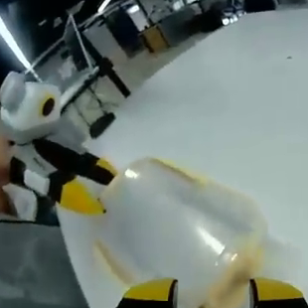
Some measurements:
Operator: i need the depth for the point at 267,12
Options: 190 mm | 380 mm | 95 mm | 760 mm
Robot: 760 mm
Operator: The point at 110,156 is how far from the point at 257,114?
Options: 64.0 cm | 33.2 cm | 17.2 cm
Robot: 33.2 cm
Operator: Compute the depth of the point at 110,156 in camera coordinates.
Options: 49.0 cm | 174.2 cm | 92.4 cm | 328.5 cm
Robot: 49.0 cm
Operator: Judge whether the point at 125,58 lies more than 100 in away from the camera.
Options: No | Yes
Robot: Yes
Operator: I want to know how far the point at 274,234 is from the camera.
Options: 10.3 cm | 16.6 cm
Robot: 16.6 cm
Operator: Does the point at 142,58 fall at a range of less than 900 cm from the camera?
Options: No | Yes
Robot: Yes
